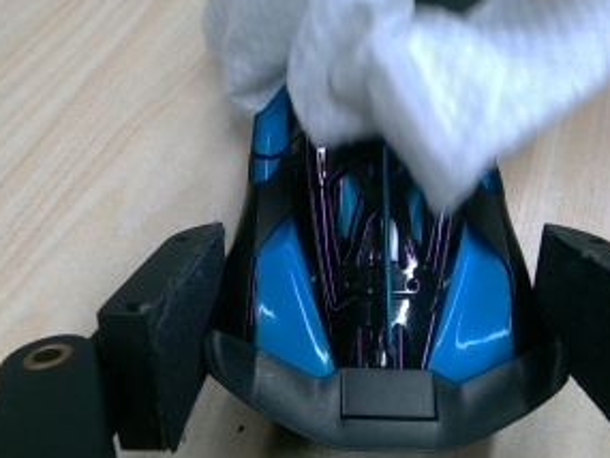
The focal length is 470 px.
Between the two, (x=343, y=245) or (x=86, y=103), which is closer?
(x=343, y=245)

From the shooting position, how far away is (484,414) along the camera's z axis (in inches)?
2.86

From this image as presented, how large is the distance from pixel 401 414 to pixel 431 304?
1.9cm

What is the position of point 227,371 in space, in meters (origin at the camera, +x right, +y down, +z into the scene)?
(-0.013, 0.023, 0.078)

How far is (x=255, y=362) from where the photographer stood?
78mm

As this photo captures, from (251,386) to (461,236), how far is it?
4.5cm

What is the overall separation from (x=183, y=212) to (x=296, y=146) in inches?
2.10

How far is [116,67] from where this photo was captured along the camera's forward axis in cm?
16.0

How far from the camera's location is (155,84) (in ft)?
0.514

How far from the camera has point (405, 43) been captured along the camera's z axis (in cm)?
8.3

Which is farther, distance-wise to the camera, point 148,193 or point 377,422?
point 148,193

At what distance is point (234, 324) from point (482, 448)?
69mm

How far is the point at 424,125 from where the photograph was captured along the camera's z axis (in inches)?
3.22

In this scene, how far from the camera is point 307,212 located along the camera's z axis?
0.292 feet

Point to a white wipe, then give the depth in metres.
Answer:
(441, 84), 0.083 metres

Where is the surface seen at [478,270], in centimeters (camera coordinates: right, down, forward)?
(3.2, 0.8, 8.2)

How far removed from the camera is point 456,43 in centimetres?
8.3
